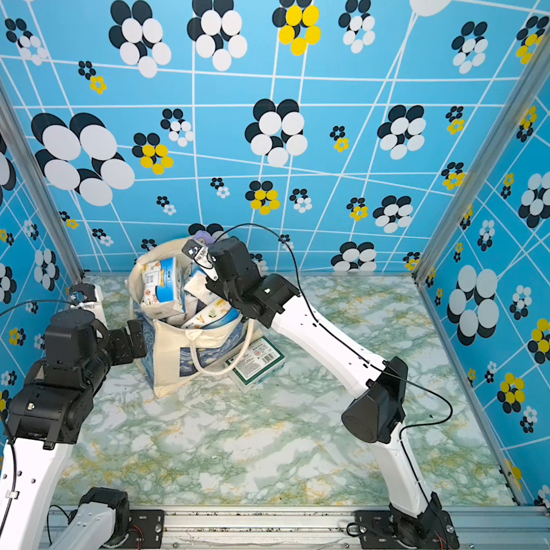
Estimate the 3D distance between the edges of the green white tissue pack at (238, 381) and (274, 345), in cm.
14.4
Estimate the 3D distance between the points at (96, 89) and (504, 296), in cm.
110.2
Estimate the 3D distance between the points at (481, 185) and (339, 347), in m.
0.77
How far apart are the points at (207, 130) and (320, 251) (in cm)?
54.0
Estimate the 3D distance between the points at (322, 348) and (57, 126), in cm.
83.5
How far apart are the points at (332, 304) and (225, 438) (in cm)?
54.4
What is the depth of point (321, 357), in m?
0.57
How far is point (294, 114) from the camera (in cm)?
87.3
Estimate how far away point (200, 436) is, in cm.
88.5
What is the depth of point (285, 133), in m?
0.91
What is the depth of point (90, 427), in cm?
89.8
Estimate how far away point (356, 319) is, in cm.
110.9
